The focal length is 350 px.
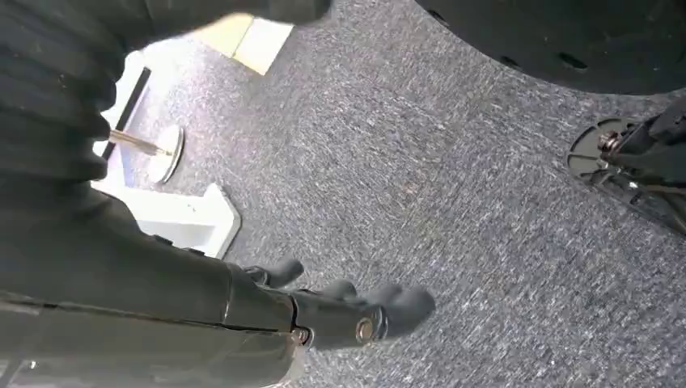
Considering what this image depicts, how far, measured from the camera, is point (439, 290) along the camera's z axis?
614 millimetres

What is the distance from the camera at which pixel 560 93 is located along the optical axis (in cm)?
55.2

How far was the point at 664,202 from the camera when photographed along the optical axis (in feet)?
1.367

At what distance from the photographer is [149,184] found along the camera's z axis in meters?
1.603

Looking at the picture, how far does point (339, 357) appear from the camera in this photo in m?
0.721

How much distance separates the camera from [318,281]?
80.7cm

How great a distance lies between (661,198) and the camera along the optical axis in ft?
1.375
